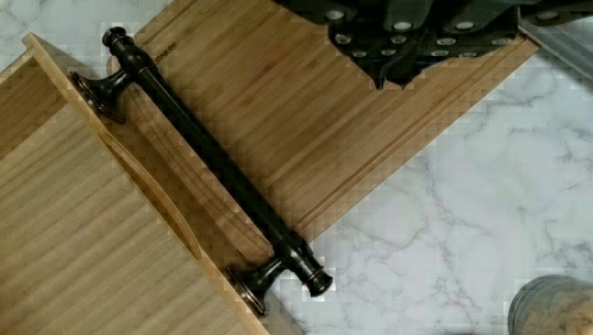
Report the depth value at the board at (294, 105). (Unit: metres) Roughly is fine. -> About 0.45 m
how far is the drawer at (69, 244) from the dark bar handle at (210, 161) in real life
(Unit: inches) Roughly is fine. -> About 8 in
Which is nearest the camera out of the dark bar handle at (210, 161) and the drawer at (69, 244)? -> The dark bar handle
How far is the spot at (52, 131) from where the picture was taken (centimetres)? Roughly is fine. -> About 46 cm
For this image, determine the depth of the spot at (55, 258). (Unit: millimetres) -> About 453 mm
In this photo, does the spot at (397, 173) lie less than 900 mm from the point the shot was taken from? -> Yes
